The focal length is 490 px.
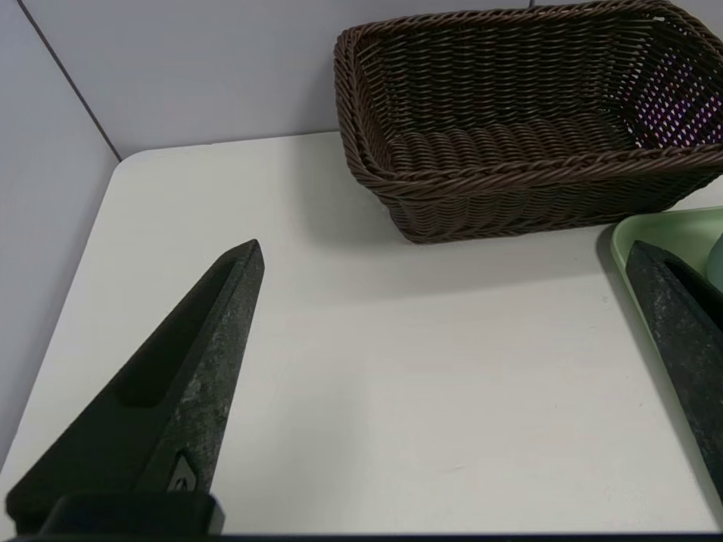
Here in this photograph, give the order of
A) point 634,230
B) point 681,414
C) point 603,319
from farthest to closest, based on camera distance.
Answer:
point 634,230 → point 603,319 → point 681,414

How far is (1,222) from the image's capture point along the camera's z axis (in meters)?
0.355

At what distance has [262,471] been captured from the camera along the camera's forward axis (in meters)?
0.300

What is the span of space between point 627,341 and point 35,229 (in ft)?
1.449

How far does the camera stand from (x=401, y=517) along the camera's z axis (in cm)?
27.5

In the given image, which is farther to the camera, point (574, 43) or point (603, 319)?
point (574, 43)

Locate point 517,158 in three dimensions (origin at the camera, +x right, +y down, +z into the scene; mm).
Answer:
(141, -101, 428)

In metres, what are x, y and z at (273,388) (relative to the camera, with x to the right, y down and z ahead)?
(-0.058, 0.078, 0.332)

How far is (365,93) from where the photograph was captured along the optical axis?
40.7 cm

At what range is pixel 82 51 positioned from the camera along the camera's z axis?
0.425 metres

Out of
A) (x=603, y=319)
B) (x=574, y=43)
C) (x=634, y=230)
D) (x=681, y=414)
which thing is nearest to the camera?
(x=681, y=414)

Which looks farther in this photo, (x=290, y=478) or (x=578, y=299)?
(x=578, y=299)

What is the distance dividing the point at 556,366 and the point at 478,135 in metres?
0.236

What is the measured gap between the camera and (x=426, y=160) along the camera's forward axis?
0.438 meters

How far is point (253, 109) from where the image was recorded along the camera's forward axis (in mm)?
473

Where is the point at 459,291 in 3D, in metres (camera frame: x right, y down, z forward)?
(0.075, 0.015, 0.363)

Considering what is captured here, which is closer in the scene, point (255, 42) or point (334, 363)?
point (334, 363)

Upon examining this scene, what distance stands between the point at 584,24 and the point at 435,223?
22.7 cm

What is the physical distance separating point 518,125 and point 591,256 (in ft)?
0.520

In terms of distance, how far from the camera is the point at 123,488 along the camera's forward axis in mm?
63

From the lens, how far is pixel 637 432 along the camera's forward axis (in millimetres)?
286

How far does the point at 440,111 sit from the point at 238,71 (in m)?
0.186

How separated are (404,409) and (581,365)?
0.122 meters
